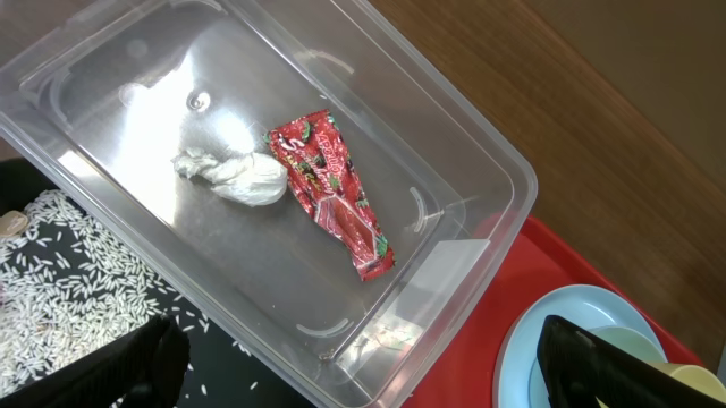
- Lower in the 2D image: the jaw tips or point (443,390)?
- point (443,390)
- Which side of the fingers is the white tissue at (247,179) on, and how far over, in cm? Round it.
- 8 cm left
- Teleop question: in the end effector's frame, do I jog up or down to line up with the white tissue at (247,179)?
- down
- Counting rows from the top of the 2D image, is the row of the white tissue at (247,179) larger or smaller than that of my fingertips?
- smaller
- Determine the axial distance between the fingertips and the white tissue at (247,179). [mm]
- approx. 156 mm
